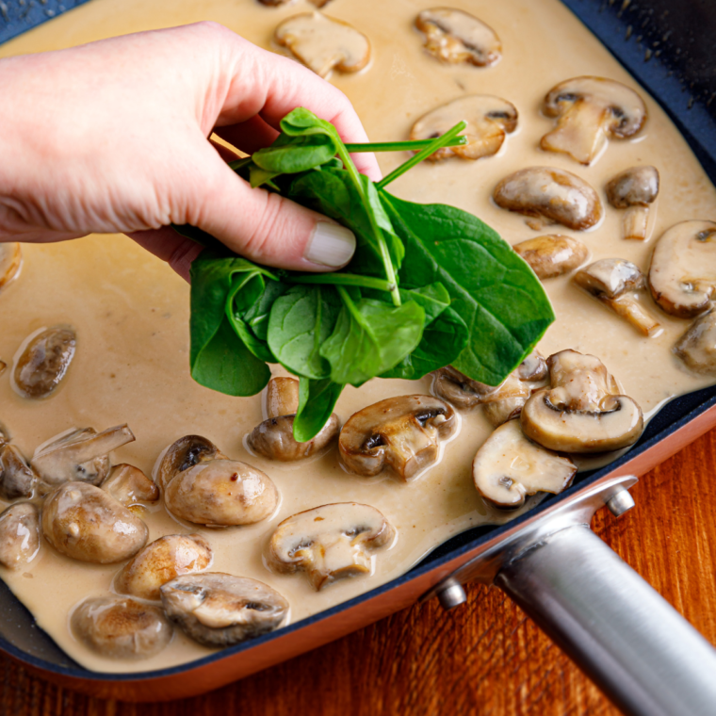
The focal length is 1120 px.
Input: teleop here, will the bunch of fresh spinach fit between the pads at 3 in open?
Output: No.
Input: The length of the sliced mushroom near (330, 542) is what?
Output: About 1.9 in.
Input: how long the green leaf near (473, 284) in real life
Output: About 3.1 in.
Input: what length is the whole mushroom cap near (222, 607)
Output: About 1.8 in.
